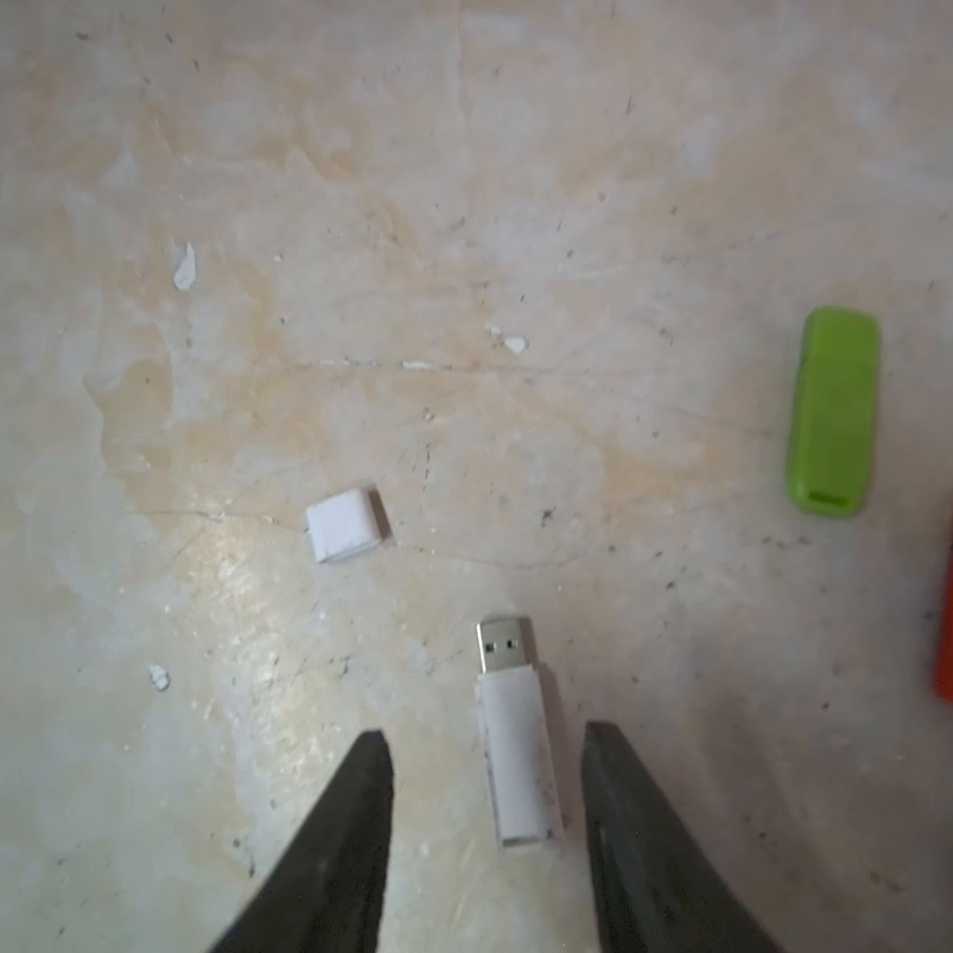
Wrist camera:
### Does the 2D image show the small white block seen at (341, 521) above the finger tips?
yes

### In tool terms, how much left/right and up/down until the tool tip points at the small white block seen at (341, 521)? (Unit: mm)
left by 42 millimeters, up by 5 millimeters

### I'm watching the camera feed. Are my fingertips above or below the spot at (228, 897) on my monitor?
above

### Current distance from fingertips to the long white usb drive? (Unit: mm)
53 millimeters

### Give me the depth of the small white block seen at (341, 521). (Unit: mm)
156 millimeters

